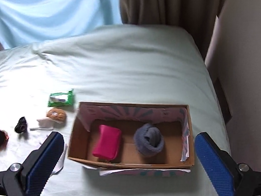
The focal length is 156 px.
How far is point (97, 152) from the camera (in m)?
0.38
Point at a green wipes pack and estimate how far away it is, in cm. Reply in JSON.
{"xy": [61, 98], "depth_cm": 50.9}
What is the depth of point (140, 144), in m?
0.37
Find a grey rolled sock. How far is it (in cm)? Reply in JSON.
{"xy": [149, 142], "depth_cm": 36.0}
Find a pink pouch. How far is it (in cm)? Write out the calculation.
Position in the image: (106, 141)
Edge pixels: (96, 140), (120, 146)
Apparent size = sqrt((120 - 96)^2 + (146 - 140)^2) = 25 px
Physical size: about 6.6 cm
Distance from the camera = focal length * physical size / apparent size = 156 * 6.6 / 25 = 41.2 cm
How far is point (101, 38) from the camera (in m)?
0.67
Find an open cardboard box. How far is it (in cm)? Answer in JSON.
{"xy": [188, 119], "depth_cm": 35.9}
